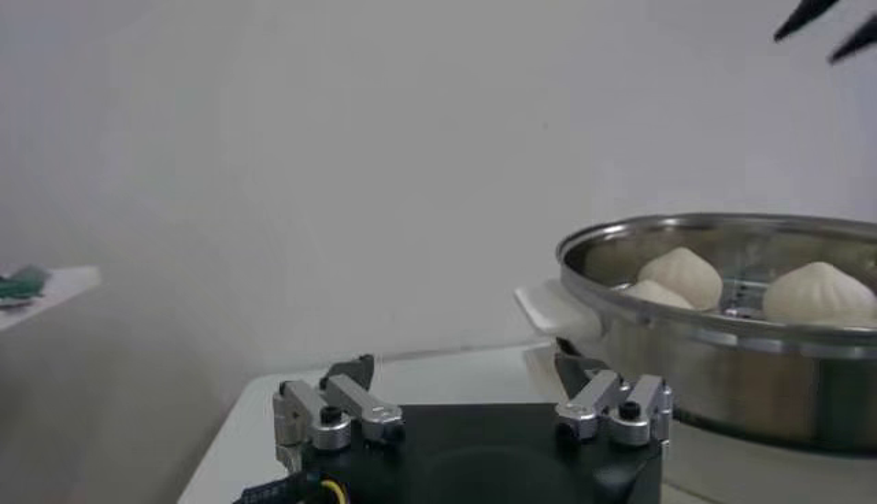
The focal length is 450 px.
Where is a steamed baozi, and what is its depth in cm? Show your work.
Pixel: (680, 270)
Edge pixels: (652, 259), (721, 293)
Size in the image = √((721 - 652)² + (293 - 259)²) = 77 px
True size ≈ 7.1 cm
Depth = focal length × true size / size in the image = 450 × 7.1 / 77 = 41.5 cm
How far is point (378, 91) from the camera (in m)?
0.60
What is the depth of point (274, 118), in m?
0.60
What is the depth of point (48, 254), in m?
0.62
